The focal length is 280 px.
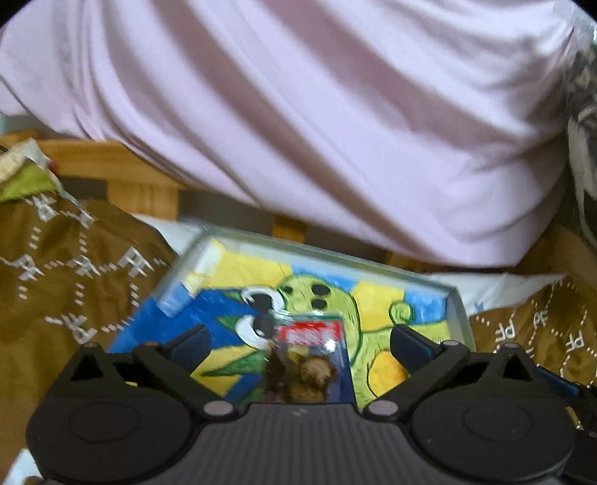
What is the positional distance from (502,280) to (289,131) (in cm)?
40.4

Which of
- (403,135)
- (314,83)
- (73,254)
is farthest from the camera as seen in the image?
(403,135)

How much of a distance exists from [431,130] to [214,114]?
29.7cm

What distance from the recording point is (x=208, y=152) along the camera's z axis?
314mm

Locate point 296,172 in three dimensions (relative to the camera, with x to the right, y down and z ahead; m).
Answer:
(-0.003, -0.084, 0.328)

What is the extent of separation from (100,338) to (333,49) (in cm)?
41.7

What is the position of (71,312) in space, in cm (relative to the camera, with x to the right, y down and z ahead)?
(-21.6, 6.2, 19.5)

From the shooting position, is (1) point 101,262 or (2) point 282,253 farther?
(2) point 282,253

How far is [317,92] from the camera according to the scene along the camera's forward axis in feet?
1.02

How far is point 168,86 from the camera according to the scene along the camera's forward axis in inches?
10.95

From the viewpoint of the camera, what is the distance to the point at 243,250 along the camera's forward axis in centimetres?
36.6

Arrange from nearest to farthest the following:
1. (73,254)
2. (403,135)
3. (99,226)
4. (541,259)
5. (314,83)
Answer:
(73,254)
(99,226)
(314,83)
(403,135)
(541,259)

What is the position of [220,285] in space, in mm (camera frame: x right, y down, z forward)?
(-93, 50, 323)

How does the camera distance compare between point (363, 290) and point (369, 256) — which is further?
point (369, 256)

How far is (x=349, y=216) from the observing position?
35.3 cm

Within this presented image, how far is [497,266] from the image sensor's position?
1.301ft

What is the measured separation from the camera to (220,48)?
0.825 ft

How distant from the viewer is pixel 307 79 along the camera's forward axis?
1.001 feet

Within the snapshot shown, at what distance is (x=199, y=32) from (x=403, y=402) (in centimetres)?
36.9

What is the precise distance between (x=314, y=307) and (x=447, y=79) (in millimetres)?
373

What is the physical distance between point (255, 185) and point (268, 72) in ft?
0.45

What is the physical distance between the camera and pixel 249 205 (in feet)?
1.15

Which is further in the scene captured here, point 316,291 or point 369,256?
point 369,256
